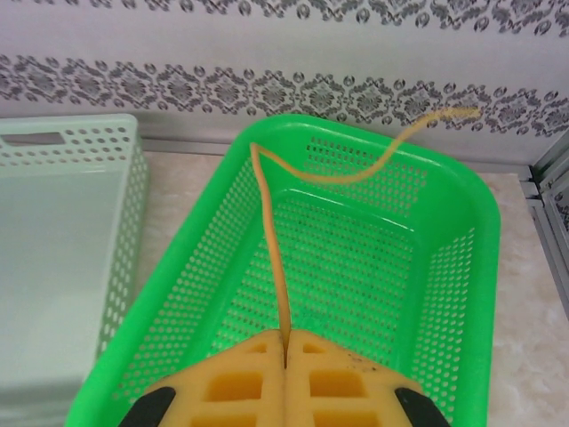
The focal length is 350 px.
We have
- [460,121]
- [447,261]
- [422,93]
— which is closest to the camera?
[447,261]

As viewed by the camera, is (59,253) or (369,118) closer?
(59,253)

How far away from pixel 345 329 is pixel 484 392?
13.7 cm

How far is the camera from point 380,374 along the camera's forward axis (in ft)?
0.223

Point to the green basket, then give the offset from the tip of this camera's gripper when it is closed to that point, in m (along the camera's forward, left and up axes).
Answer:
[484,231], offset (0.219, -0.180, 0.022)

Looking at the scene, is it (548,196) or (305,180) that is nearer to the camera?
(305,180)

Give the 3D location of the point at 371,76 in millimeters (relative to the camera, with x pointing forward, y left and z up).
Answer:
(405, -100, 164)

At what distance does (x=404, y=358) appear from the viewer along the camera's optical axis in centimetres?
33.4

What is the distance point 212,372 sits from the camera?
70 millimetres

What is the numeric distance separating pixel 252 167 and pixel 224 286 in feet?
0.424

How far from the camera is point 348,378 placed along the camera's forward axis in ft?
0.233

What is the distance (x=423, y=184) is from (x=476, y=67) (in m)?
0.149

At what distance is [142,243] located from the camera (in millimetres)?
403

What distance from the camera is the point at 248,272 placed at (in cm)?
38.4

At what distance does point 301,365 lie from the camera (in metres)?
0.072

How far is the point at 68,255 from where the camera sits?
390 millimetres

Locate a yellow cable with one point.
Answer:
(268,231)

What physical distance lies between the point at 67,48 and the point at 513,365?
592 millimetres

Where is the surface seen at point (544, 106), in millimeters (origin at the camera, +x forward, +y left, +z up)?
(422, -317, 135)
